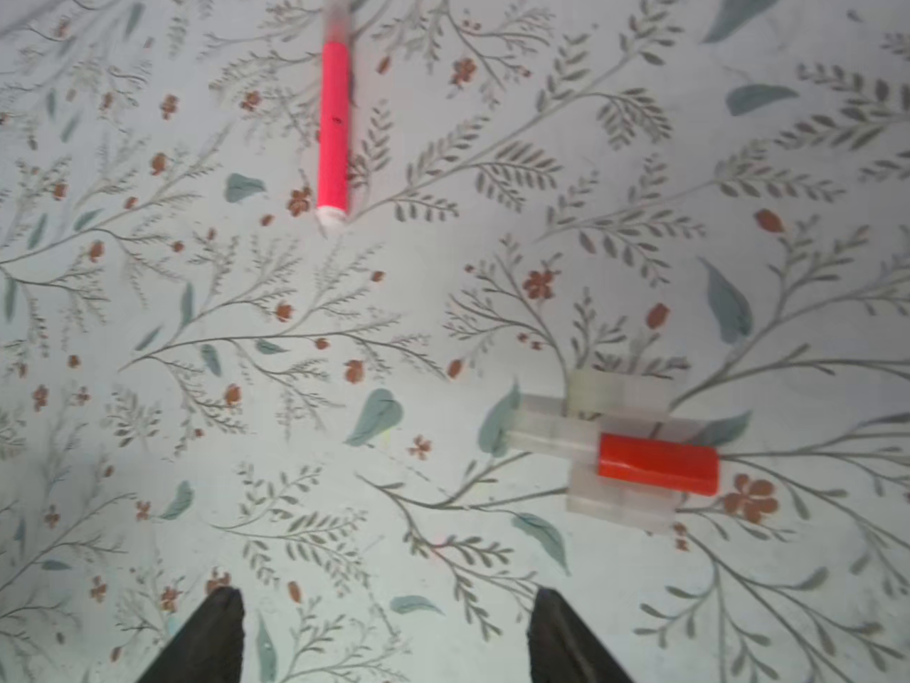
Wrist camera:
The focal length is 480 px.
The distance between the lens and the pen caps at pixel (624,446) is 17.7 centimetres.
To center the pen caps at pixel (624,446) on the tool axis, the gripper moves 9.0 centimetres right and 2.4 centimetres down.
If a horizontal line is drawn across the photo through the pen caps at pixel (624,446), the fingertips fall below it.
